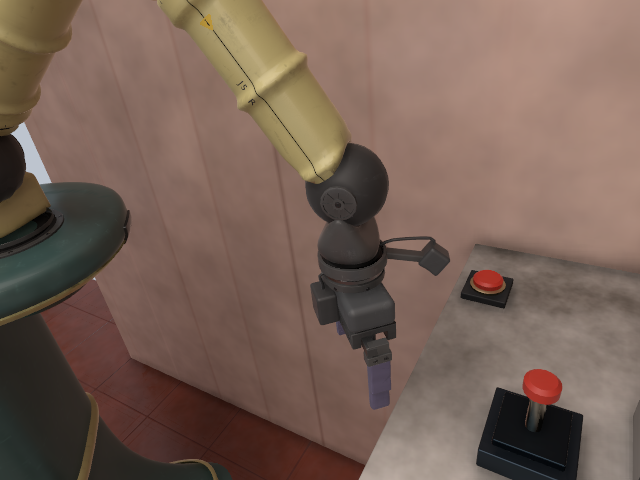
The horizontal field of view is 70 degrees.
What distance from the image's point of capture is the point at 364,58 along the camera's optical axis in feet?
2.50

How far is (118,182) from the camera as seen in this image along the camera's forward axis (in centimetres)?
131.5

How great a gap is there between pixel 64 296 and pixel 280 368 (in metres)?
0.87

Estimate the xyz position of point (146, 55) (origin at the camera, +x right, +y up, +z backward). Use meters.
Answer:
(-0.383, 0.407, -1.006)

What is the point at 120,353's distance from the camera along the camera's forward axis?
1976 millimetres

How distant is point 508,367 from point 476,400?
0.07 metres

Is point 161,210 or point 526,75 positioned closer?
point 526,75

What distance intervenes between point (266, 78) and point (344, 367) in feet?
3.27

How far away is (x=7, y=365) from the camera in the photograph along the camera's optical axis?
26.02 inches

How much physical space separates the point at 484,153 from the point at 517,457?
1.519ft

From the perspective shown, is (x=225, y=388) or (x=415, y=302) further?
(x=225, y=388)

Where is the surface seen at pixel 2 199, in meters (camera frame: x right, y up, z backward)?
(-0.410, 0.052, -0.589)

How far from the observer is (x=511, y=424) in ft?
1.57

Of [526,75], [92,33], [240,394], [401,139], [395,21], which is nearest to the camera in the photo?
[526,75]

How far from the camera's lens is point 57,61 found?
1.17m

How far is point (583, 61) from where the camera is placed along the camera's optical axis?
61.2 cm

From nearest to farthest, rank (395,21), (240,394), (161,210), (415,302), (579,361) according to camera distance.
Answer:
1. (579,361)
2. (395,21)
3. (415,302)
4. (161,210)
5. (240,394)

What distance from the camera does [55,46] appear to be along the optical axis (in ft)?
1.41

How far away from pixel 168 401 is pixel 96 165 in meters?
0.92

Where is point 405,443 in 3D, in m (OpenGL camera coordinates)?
(0.096, -0.229, -0.514)

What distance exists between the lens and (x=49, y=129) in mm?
1355

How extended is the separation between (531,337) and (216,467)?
36.49 inches

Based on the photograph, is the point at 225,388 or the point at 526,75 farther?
the point at 225,388
